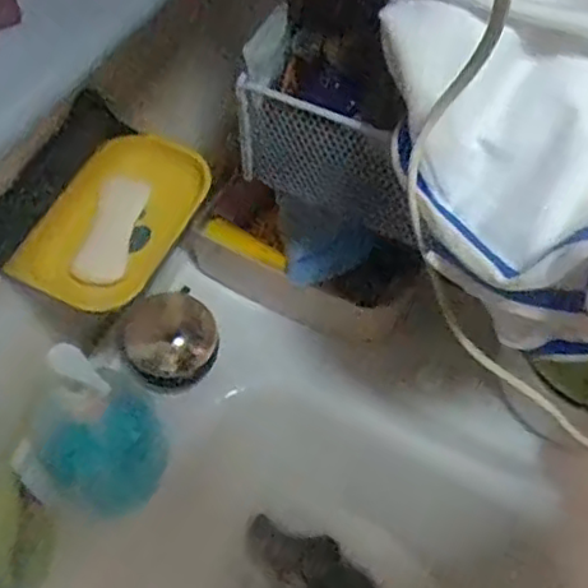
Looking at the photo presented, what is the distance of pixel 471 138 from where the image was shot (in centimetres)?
37.6

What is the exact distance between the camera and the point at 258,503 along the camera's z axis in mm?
635

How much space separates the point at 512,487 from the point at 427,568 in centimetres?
9.5

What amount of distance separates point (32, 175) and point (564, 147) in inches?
12.55

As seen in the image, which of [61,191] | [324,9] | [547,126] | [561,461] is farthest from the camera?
[561,461]

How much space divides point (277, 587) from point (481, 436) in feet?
0.68

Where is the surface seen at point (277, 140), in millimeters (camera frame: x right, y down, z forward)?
(-11, -97, 493)

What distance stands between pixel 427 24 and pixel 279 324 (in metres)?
0.34

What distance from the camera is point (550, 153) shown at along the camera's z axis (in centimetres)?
35.7

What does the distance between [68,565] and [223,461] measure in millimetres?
143

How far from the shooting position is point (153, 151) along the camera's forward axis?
52.3cm

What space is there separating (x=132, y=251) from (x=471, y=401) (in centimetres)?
29.0

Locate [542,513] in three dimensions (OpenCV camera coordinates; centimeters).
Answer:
(18.8, 16.6, 57.7)

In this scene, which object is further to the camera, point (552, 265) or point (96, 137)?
point (96, 137)

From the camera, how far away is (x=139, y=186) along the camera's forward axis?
1.713ft

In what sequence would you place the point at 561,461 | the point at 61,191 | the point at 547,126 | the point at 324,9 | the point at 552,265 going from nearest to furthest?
the point at 552,265, the point at 547,126, the point at 324,9, the point at 61,191, the point at 561,461

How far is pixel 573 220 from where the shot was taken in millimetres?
356

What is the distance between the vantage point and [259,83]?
460mm

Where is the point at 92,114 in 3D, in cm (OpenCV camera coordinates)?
(-13.2, -11.8, 50.9)

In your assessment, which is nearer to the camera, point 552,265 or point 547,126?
point 552,265

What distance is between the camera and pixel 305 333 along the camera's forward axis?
2.172 ft

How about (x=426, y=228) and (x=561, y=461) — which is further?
(x=561, y=461)

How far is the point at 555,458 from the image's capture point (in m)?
0.58
